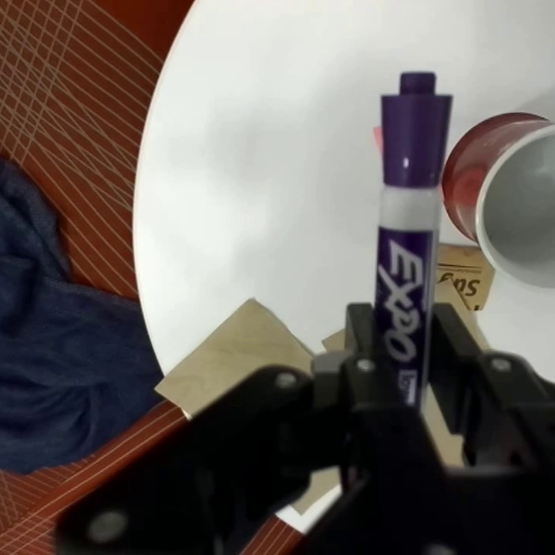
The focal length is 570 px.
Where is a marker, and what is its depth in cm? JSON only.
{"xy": [412, 153], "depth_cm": 13.7}
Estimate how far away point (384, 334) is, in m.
0.153
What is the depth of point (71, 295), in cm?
67.4
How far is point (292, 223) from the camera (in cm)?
39.8
